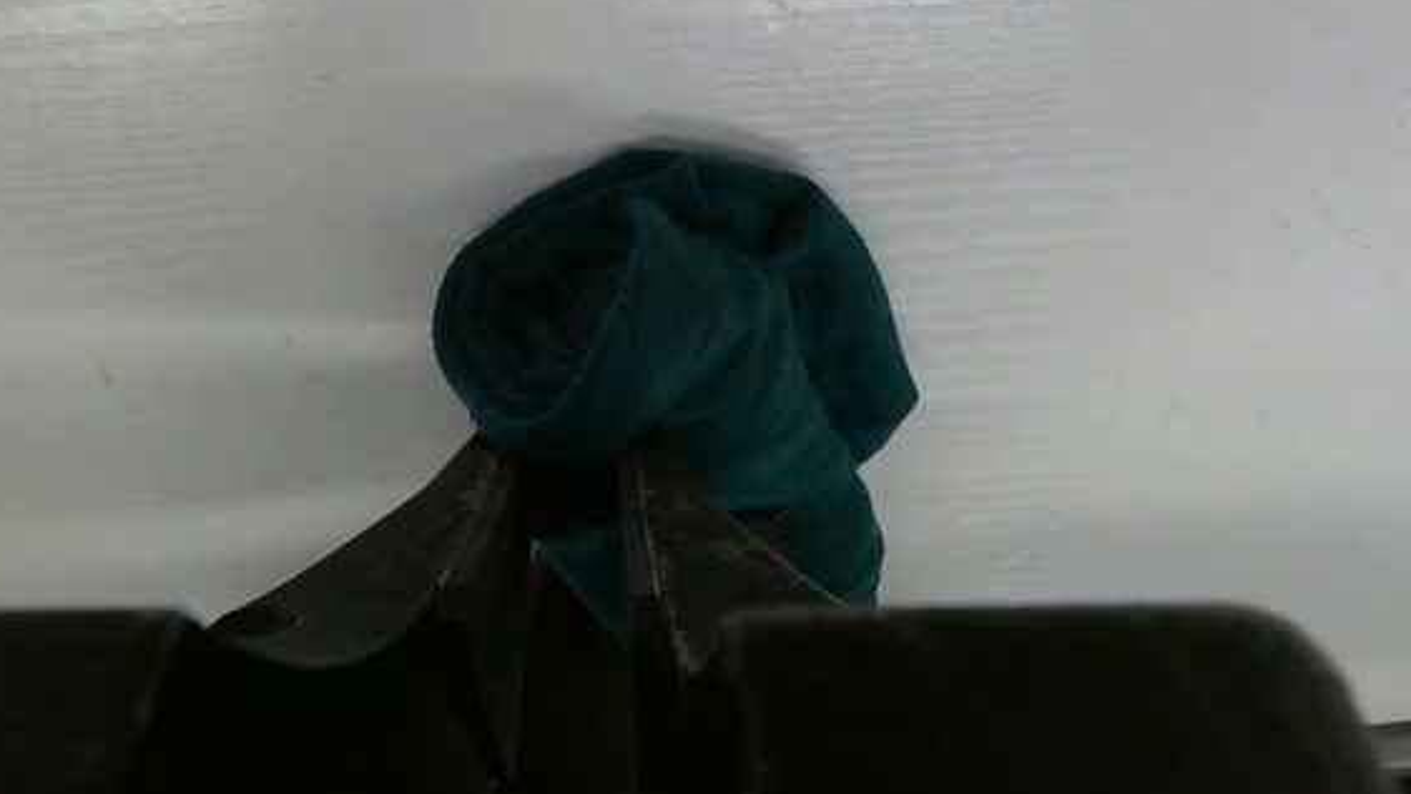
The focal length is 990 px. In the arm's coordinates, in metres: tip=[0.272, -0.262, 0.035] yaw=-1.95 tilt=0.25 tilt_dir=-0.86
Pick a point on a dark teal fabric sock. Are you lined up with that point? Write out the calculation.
Dark teal fabric sock: at (694, 297)
Going straight down, the gripper lands at: (576, 430)
Offset right in the picture ≈ 0.017 m
Offset up in the picture ≈ 0.021 m
Picture right, in the arm's axes = (cos(yaw), sin(yaw)) = (cos(-1.95), sin(-1.95)) = (-0.370, -0.929)
Picture up, in the arm's axes = (-sin(yaw), cos(yaw)) = (0.929, -0.370)
Move = offset right · picture right + offset up · picture up = 0.017 · (-0.370, -0.929) + 0.021 · (0.929, -0.370) = (0.013, -0.024) m
Target = tip + move = (0.272, -0.262) + (0.013, -0.024) = (0.285, -0.286) m
Length of the move = √(0.013² + (-0.024)²) = 0.027 m
Lined up (within 0.02 m)? 0.027 ≥ 0.02, so no
